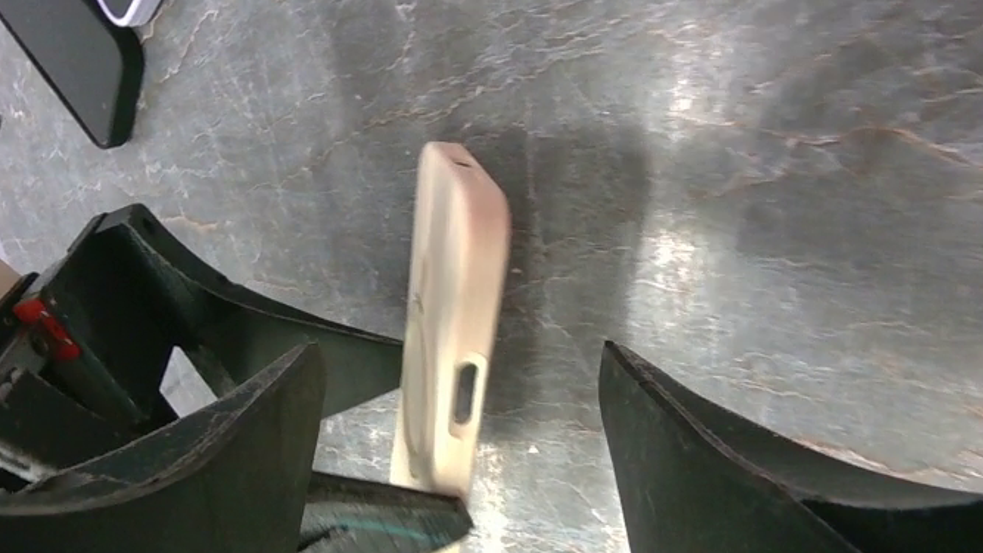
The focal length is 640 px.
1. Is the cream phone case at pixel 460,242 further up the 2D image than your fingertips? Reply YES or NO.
YES
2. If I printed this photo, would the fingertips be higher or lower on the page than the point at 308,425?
higher
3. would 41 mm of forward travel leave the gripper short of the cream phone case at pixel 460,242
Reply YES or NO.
NO
